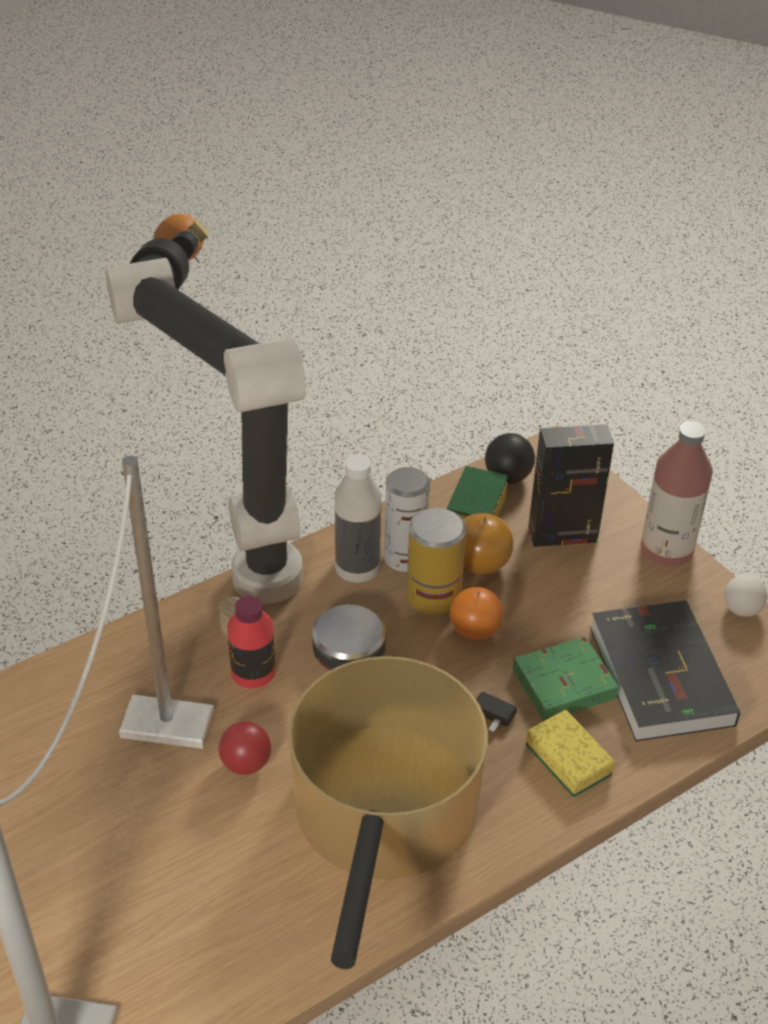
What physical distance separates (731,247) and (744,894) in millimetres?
1922

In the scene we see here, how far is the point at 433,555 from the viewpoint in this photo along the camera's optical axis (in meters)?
1.602

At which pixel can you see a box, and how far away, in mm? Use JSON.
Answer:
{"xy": [570, 484], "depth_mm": 1697}

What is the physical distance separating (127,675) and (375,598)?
0.310m

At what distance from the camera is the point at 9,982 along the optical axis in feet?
4.343

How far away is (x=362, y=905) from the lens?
1.241 m

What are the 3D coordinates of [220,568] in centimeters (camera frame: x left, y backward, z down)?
(31.9, -273.2, 11.0)

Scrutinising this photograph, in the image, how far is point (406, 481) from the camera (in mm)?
1651

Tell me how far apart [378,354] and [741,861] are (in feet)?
4.850

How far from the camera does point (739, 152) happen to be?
156.42 inches

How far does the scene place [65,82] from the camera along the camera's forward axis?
166.19 inches

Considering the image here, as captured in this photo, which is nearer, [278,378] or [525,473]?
[278,378]

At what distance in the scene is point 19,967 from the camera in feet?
3.700

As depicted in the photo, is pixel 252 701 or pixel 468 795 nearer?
pixel 468 795

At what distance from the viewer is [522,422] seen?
10.088 feet

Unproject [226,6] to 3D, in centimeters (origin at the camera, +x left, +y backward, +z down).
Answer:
(52.2, -463.8, -167.7)

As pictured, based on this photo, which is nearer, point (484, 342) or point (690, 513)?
point (690, 513)

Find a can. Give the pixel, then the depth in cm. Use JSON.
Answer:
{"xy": [435, 560], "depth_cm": 160.8}

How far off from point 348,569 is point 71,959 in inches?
22.46
